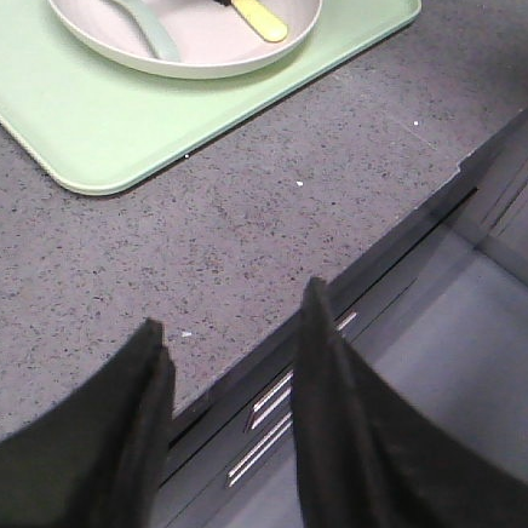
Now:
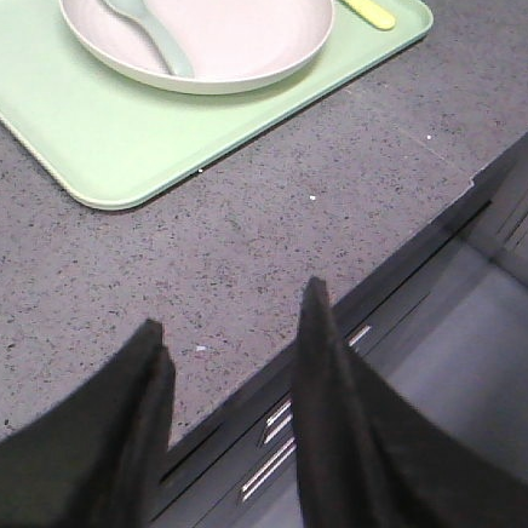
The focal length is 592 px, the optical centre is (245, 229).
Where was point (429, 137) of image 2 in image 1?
[416, 123]
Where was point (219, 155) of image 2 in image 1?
[206, 140]
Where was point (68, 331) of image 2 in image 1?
[52, 317]
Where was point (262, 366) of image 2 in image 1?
[248, 351]
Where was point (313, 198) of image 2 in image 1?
[300, 183]
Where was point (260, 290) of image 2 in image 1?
[247, 275]
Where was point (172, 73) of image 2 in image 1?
[158, 57]
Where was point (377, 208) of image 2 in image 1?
[364, 194]
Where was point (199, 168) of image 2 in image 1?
[185, 154]
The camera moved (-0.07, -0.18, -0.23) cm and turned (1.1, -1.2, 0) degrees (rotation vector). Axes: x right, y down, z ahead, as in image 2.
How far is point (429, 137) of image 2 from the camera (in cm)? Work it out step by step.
In image 1: (416, 123)
Lens distortion: small
Corrected for the turn = (416, 123) rotated by (-1.1, 1.2, 0) degrees = (429, 134)
Disparity in y = 134 - 137 = -3 px, too small to triangulate
Estimated depth ~ 46.2 cm
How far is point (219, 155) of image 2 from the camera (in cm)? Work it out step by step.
In image 1: (206, 140)
Lens distortion: small
Corrected for the turn = (206, 140) rotated by (-1.1, 1.2, 0) degrees = (219, 152)
Disparity in y = 152 - 155 = -3 px, too small to triangulate
Estimated depth ~ 41.7 cm
